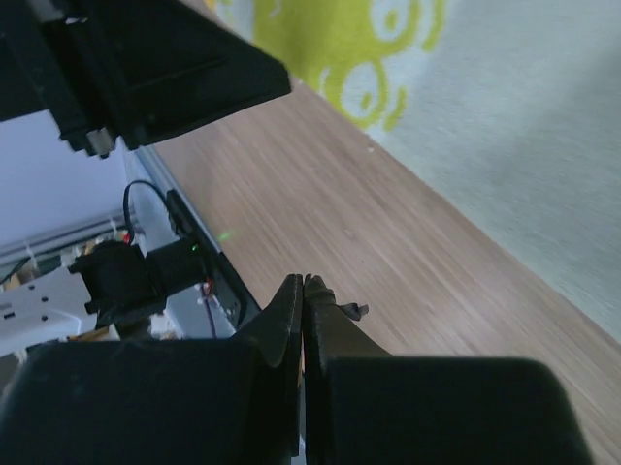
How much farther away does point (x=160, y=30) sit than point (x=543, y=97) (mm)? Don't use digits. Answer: twenty-six millimetres
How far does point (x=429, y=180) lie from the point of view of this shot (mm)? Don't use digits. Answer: one hundred eighty millimetres
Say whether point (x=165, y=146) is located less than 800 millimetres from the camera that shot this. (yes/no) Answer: yes
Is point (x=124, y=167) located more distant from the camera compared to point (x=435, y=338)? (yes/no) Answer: yes
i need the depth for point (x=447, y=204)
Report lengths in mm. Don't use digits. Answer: one hundred seventy-seven millimetres
